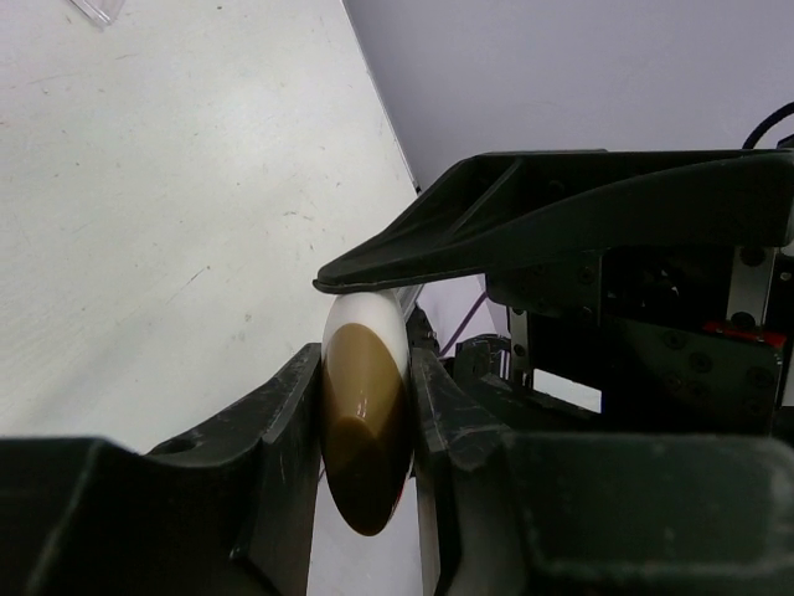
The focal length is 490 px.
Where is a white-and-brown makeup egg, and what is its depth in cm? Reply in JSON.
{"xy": [366, 410], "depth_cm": 10.4}
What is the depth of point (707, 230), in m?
0.121
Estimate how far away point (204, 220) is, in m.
0.337
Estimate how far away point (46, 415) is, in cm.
24.2
